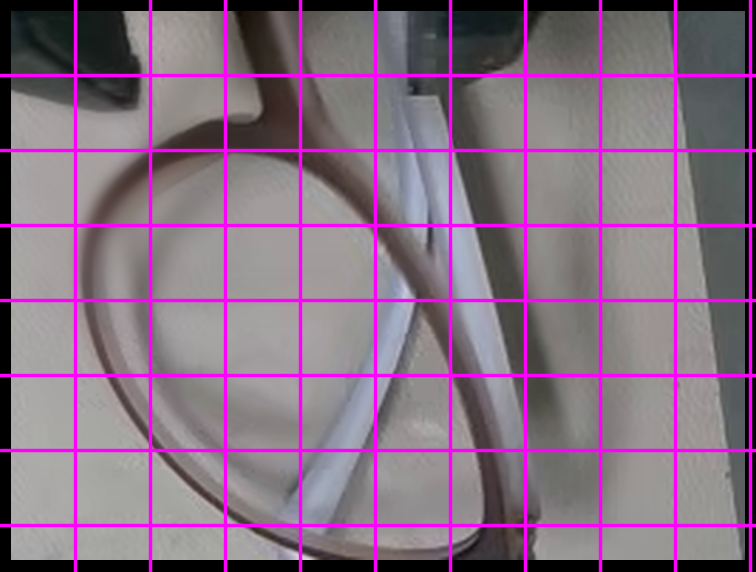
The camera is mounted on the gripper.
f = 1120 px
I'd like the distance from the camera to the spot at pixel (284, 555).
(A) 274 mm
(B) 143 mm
(B)
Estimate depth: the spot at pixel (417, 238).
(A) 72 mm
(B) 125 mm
(B)
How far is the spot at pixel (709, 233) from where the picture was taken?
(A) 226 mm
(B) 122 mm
(B)
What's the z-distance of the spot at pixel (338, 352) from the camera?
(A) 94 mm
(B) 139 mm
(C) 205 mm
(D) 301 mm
(B)
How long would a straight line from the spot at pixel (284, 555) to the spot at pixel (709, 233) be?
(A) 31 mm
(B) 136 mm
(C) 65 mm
(C)
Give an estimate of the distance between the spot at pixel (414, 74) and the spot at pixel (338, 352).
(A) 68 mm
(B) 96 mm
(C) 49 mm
(C)
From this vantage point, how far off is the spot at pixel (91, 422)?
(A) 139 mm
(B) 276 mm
(A)
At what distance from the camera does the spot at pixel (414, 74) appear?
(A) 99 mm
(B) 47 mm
(A)
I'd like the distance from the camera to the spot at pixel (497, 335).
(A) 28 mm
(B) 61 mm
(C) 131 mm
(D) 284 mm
(C)
